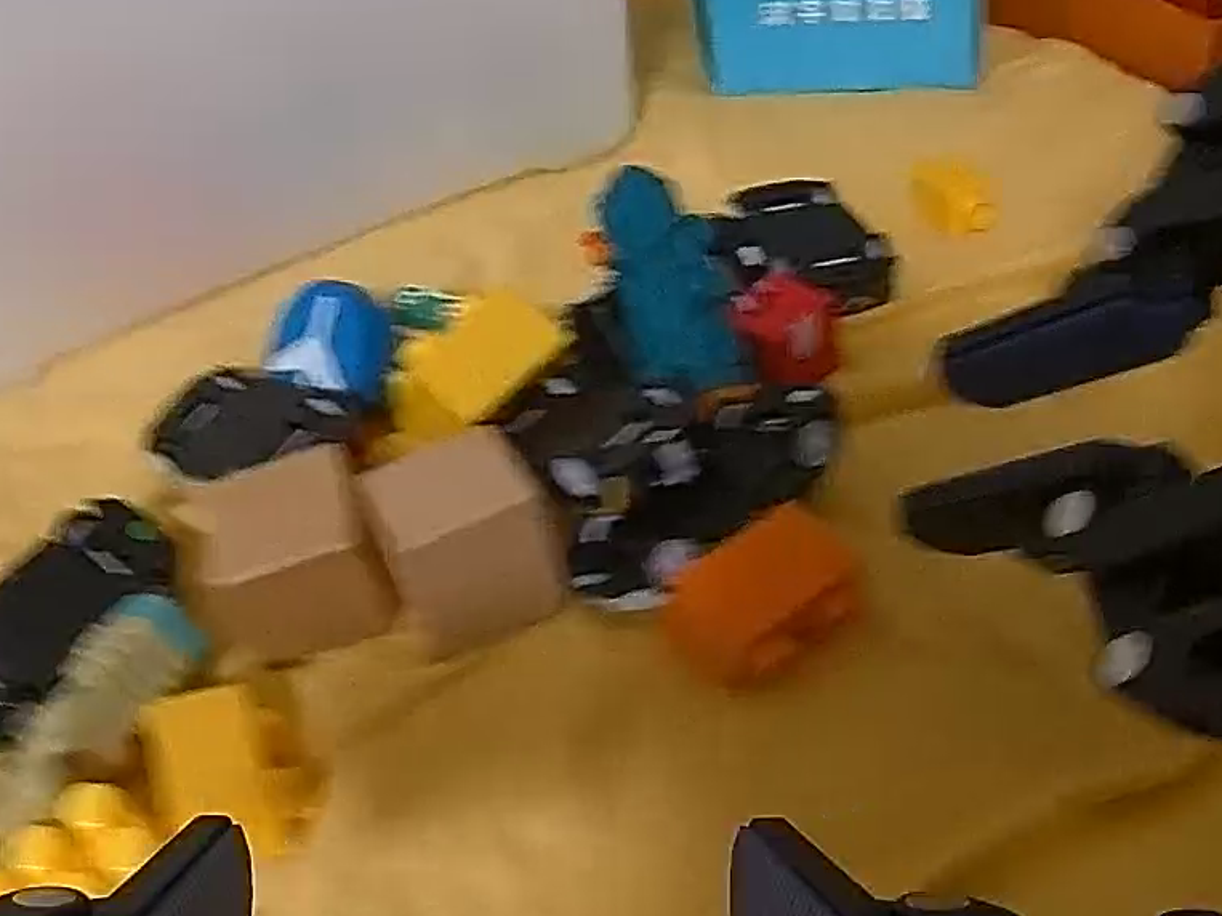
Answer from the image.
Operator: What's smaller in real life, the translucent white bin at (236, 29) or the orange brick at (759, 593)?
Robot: orange brick
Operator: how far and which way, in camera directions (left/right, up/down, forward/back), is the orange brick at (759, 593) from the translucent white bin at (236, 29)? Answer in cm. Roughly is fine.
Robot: right by 11 / down by 14 / back by 7
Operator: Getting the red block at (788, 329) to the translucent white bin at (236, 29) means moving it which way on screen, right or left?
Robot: left
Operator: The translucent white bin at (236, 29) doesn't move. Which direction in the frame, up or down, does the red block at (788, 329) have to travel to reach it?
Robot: up
